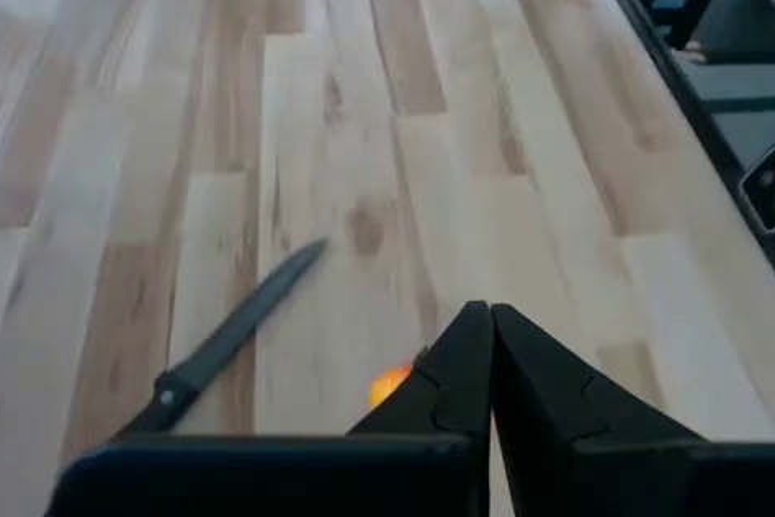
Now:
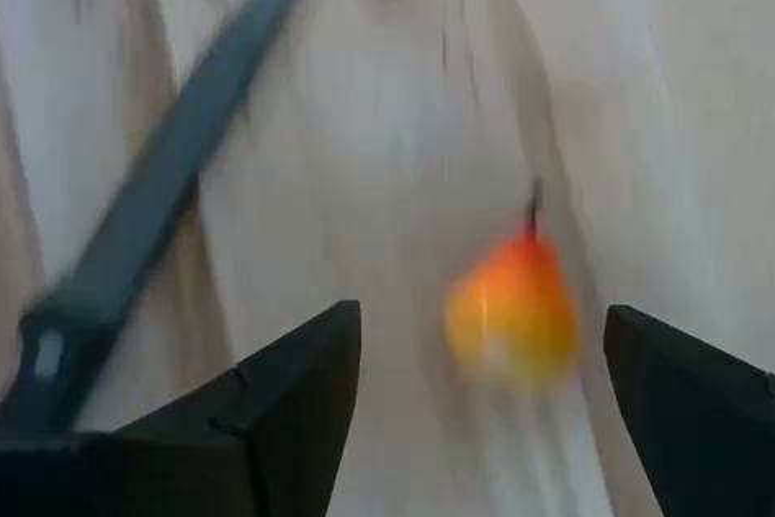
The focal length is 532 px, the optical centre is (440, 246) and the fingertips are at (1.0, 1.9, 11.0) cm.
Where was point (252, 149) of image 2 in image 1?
[285, 318]
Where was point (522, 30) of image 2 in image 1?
[425, 275]
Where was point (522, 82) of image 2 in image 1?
[422, 299]
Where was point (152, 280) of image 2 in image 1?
[221, 373]
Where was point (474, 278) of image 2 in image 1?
[384, 378]
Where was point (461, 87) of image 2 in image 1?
[393, 298]
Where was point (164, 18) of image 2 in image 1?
[258, 256]
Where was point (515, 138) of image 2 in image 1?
[417, 325]
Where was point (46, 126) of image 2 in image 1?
[189, 298]
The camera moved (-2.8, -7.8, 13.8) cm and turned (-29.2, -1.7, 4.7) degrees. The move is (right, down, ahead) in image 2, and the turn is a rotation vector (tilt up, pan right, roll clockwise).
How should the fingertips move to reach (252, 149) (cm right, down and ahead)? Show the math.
Match in image 1: (285, 318)
Lens distortion: small
Without the rotation = (285, 318) rotated by (29.2, 1.7, -4.7) degrees = (289, 51)
Parallax in y = 51 − 149 = -98 px
Pixels from centre = 51 − 246 = -195 px
Depth = (focal length × move down − pixels from centre × move ahead) / parallax = (532 × (-7.8) − (-195) × 13.8) / (-98) = (-4149.6 − (-2691)) / (-98) = -1458.6 / (-98) = 14.9 cm
Right of the camera = (x − centre x) × depth / focal length = (252 − 440) × 14.9 / 532 = -5.3 cm
Down from the camera = (y − centre y) × depth / focal length = (149 − 246) × 14.9 / 532 = -2.7 cm
Offset = (right, down, depth) − fingertips = (-5.3, -2.7, 14.9) − (1.0, 1.9, 11.0) = (-6.3, -4.6, 3.9) cm
Between the fingers? no
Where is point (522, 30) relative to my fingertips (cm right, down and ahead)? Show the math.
Match in image 1: (425, 275)
Lens distortion: small
Without the rotation = (425, 275) rotated by (29.2, 1.7, -4.7) degrees = (431, -13)
Parallax in x = 431 − 522 = -91 px
Pixels from centre = 431 − 440 = -9 px
Depth = (focal length × move right − pixels from centre × move ahead) / parallax = (532 × (-2.8) − (-9) × 13.8) / (-91) = (-1489.6 − (-124.2)) / (-91) = -1365.4 / (-91) = 15.0 cm
Right of the camera = (x − centre x) × depth / focal length = (522 − 440) × 15.0 / 532 = 2.3 cm
Down from the camera = (y − centre y) × depth / focal length = (30 − 246) × 15.0 / 532 = -6.1 cm
Offset = (right, down, depth) − fingertips = (2.3, -6.1, 15.0) − (1.0, 1.9, 11.0) = (1.3, -8.0, 4.0) cm
Between the fingers? no
